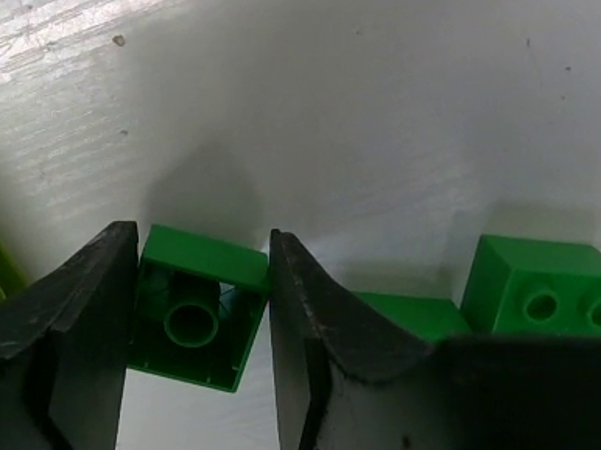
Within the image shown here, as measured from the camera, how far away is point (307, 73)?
149mm

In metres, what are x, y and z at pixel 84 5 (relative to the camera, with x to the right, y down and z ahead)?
(-0.051, -0.052, 0.136)

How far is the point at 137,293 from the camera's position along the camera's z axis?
14.2 centimetres

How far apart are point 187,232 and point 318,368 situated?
0.286ft

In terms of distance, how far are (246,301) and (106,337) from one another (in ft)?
0.151

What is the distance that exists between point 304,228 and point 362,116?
0.110ft

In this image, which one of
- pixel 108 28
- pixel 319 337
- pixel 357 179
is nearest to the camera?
pixel 319 337

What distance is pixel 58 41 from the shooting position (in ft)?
0.454

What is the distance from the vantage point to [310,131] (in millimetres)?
155

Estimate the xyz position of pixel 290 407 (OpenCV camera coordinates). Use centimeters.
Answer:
(-0.2, 2.8, 9.8)

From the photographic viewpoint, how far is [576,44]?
0.154 meters

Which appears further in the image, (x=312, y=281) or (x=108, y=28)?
(x=108, y=28)

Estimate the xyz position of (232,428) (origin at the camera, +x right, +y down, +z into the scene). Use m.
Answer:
(-0.021, 0.062, 0.191)

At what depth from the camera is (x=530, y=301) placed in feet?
0.513

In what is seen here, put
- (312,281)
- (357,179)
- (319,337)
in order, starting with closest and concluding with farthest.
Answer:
(319,337) < (312,281) < (357,179)

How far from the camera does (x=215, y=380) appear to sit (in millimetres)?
153

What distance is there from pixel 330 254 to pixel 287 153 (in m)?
0.031

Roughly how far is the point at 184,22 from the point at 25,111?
0.046 meters

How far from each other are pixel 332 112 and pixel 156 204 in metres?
0.051

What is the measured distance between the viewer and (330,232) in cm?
16.7

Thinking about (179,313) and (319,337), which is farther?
(179,313)

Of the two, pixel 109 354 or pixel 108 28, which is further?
pixel 108 28

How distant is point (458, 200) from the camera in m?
0.167
